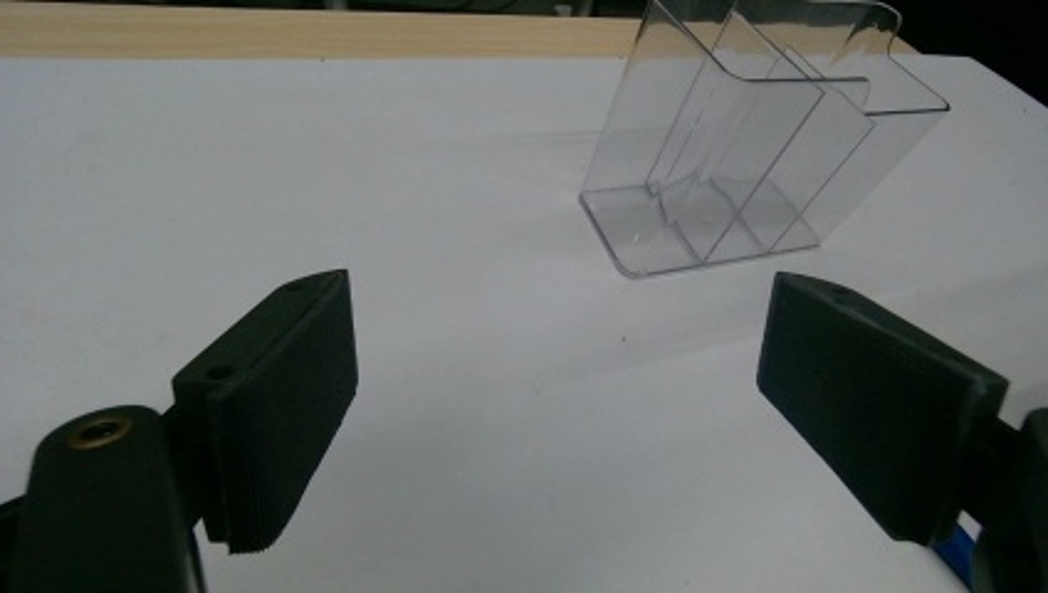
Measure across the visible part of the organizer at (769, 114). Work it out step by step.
Actual span ≈ 13.5 cm
Edge pixels: (599, 138), (918, 138)
Span in pixels = 918 - 599 = 319 px
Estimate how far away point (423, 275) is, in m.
0.227
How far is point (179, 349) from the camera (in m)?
0.186
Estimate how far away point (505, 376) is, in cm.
20.5
